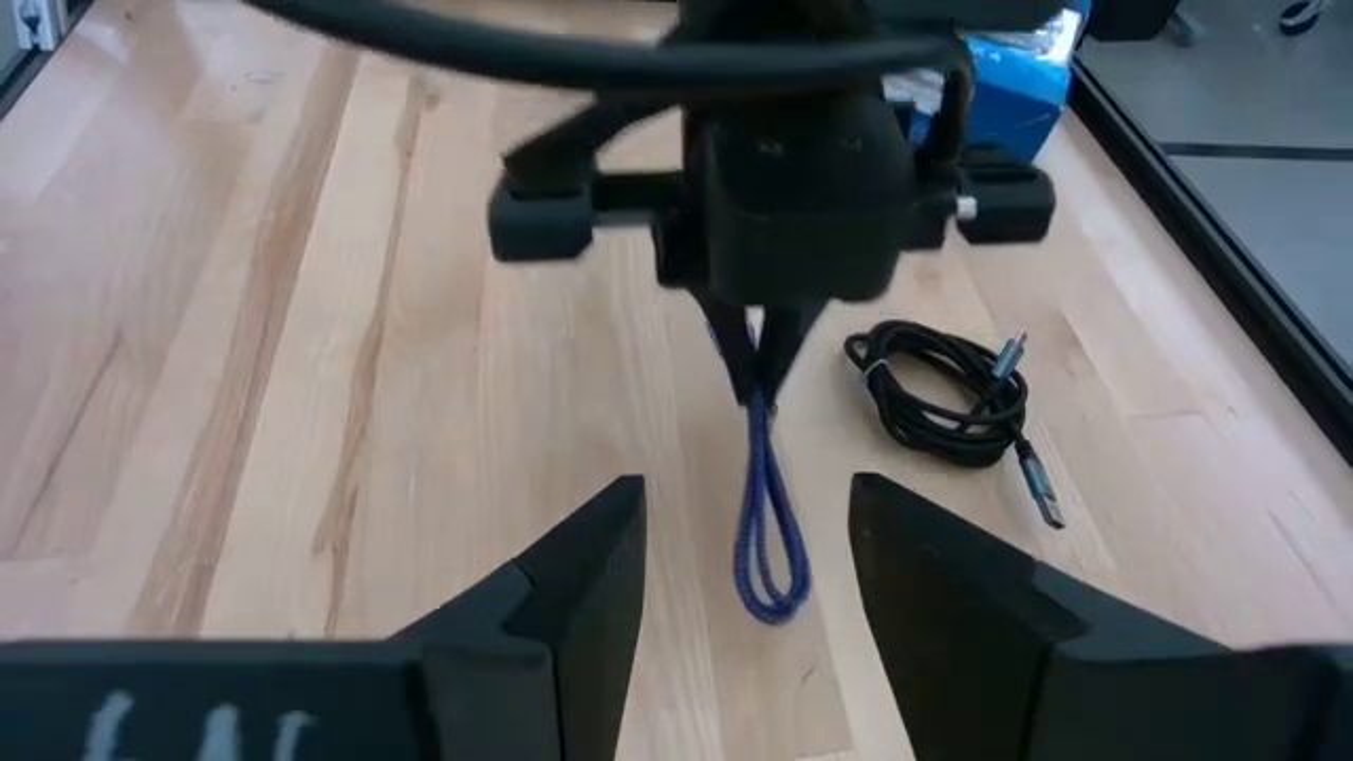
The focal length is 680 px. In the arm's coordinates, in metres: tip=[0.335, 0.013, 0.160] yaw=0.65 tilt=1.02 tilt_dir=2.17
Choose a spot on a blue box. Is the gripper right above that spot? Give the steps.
Blue box: pixel (1022, 62)
Going straight down, the gripper lands at: (664, 721)
Error right in the picture ≈ 0.208 m
Error up in the picture ≈ 0.357 m
Picture right, in the arm's axes = (cos(yaw), sin(yaw)) = (cos(0.65), sin(0.65)) = (0.796, 0.605)
Picture up, in the arm's axes = (-sin(yaw), cos(yaw)) = (-0.605, 0.796)
Move = error right * picture right + error up * picture up = 0.208 * (0.796, 0.605) + 0.357 * (-0.605, 0.796) = (-0.050, 0.410) m
Goal = tip + move = (0.335, 0.013) + (-0.050, 0.410) = (0.285, 0.423) m
Distance to move = sqrt((-0.050)^2 + 0.410^2) = 0.413 m
Lined up (within 0.02 m)? 0.413 >= 0.02, so no
